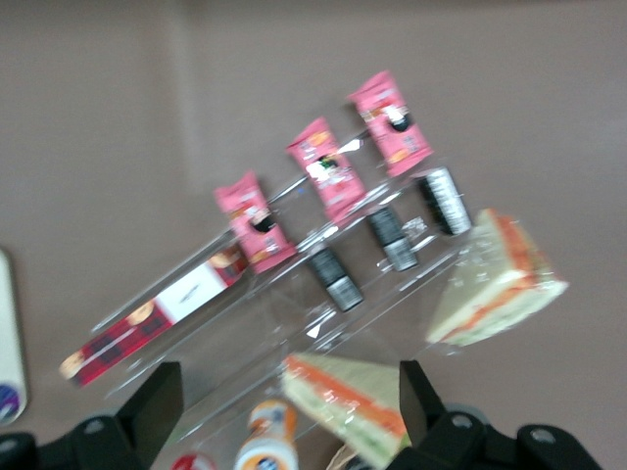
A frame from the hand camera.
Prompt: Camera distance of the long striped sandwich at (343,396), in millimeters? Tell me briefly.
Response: The camera is 366mm from the long striped sandwich at (343,396).

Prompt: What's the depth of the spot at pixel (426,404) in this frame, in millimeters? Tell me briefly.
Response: The camera is 106mm from the spot at pixel (426,404).

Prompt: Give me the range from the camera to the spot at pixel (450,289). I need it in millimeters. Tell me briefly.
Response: Estimated at 394mm.

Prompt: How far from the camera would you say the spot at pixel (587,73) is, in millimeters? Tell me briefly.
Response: That's 529mm.

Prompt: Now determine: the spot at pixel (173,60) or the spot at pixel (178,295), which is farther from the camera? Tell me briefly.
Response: The spot at pixel (173,60) sits farther back.

